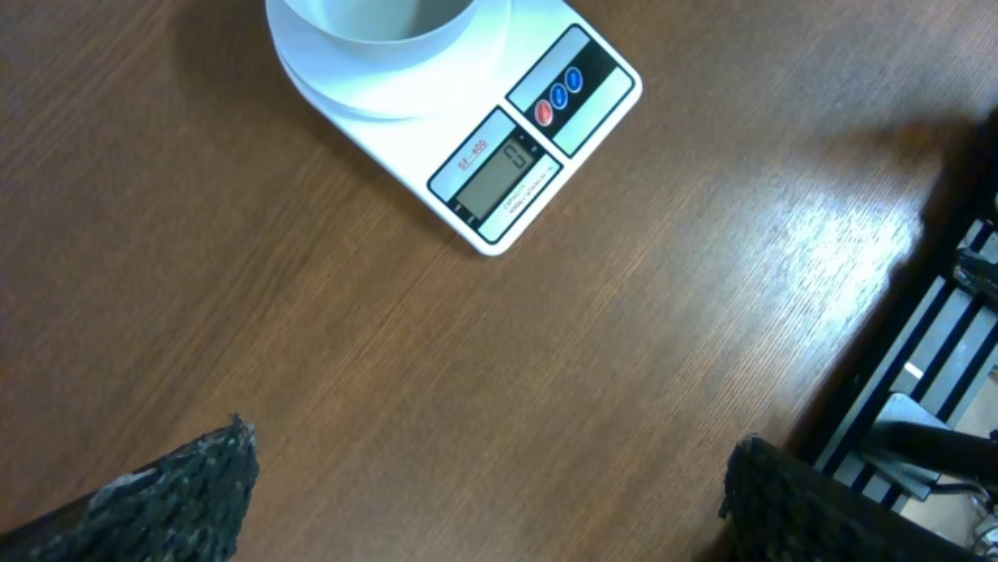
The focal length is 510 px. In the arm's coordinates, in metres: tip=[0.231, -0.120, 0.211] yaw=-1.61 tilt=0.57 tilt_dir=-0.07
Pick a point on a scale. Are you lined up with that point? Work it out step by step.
Scale: at (484, 122)
Spot straight below the gripper: (489, 375)
Gap right in the image: about -0.005 m
Gap up in the image: about 0.153 m
Image right, in the arm's axes = (cos(yaw), sin(yaw)) = (cos(-1.61), sin(-1.61)) = (-0.039, -0.999)
Image up, in the arm's axes = (-sin(yaw), cos(yaw)) = (0.999, -0.039)
Move = gap right * image right + gap up * image up = -0.005 * (-0.039, -0.999) + 0.153 * (0.999, -0.039) = (0.153, -0.001) m
New position = tip + move = (0.231, -0.120) + (0.153, -0.001) = (0.384, -0.121) m
Distance to move = sqrt(0.153^2 + (-0.001)^2) = 0.153 m
Lined up (within 0.02 m)? 0.153 >= 0.02, so no
